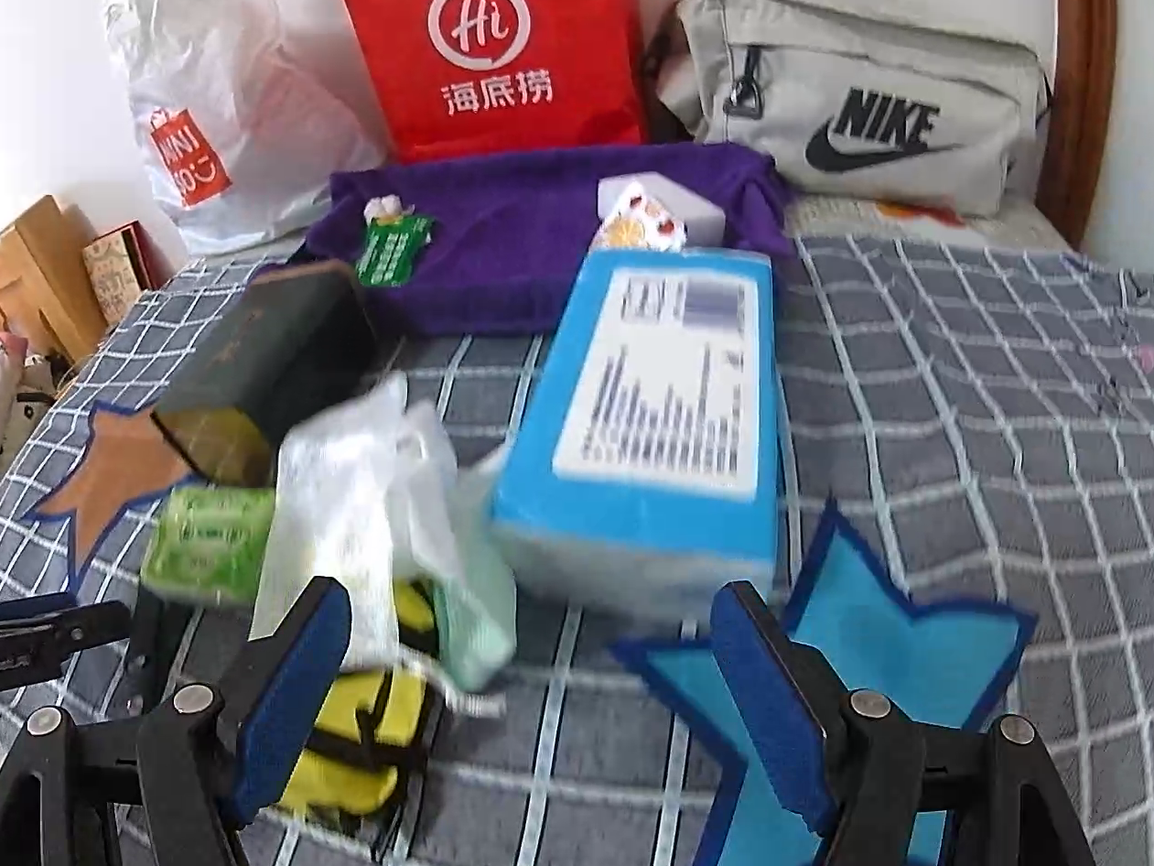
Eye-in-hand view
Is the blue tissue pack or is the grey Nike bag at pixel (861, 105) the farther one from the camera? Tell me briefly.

Farther: the grey Nike bag

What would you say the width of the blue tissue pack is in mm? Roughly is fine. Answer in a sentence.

I'd put it at 86 millimeters.

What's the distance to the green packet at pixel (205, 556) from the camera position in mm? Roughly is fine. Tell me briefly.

216 millimeters from the camera.

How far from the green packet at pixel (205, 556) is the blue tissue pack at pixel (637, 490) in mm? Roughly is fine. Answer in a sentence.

I get 186 millimeters.

